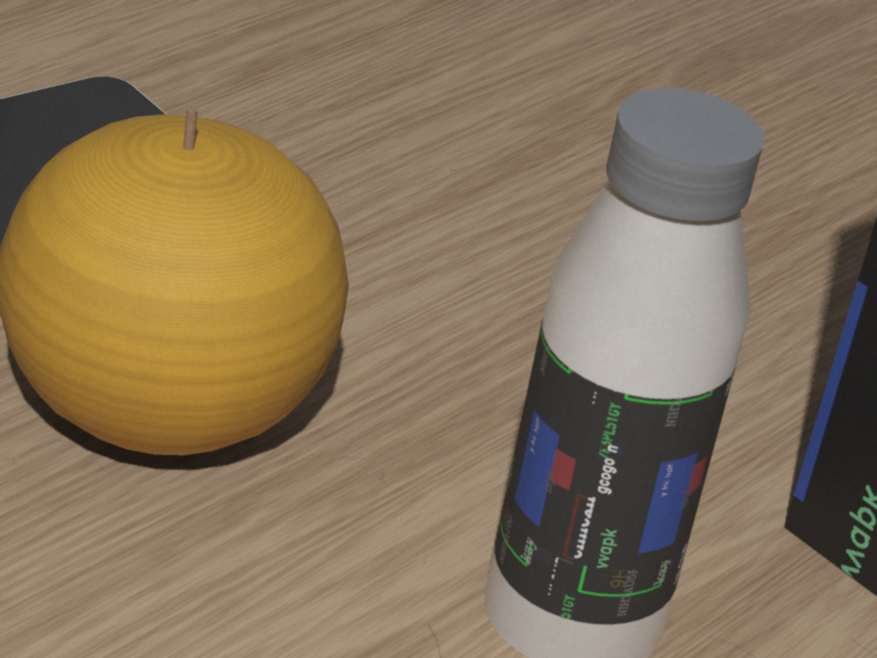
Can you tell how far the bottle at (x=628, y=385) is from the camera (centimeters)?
50.6 cm
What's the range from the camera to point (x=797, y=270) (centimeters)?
70.4 cm
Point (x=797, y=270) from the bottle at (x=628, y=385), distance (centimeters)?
21.0 cm
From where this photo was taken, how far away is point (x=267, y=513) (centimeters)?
58.0 cm
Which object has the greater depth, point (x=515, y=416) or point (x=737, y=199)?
point (x=515, y=416)
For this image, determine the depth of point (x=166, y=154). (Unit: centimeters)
55.9 cm
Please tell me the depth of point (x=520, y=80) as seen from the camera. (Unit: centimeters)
77.1 cm
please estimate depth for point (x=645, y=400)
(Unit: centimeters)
50.7 cm
